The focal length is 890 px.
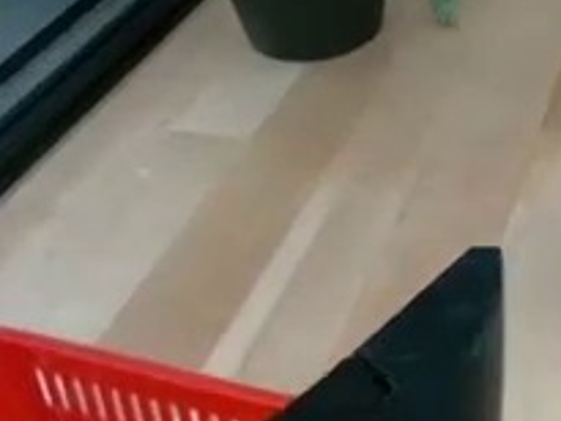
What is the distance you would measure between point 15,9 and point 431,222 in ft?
7.503

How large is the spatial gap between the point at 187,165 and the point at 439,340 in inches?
14.64

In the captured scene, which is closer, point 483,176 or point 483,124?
point 483,176

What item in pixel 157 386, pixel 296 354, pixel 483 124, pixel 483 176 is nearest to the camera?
pixel 157 386

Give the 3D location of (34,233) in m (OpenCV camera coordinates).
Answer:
(-0.105, 0.009, 0.423)

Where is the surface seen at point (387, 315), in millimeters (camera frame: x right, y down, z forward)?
(42, 41, 347)

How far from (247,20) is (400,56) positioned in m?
0.087

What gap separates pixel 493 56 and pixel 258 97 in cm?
12.9

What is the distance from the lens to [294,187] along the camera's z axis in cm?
41.6

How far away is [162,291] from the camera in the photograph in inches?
14.96

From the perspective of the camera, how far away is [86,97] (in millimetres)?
495

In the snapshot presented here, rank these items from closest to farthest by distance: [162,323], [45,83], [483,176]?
[162,323], [483,176], [45,83]

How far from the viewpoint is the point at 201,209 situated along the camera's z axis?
0.416 m

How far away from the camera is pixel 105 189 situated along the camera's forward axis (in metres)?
0.439

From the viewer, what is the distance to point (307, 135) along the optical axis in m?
0.447

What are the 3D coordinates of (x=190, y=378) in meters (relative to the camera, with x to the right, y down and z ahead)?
(-0.024, 0.048, 0.269)

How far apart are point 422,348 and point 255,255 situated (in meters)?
0.311

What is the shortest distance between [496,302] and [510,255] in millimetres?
279

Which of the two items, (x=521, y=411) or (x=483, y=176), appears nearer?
(x=521, y=411)

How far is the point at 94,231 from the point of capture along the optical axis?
417 mm

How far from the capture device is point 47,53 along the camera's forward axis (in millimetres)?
2283

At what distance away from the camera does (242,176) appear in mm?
431

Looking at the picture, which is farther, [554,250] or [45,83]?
[45,83]
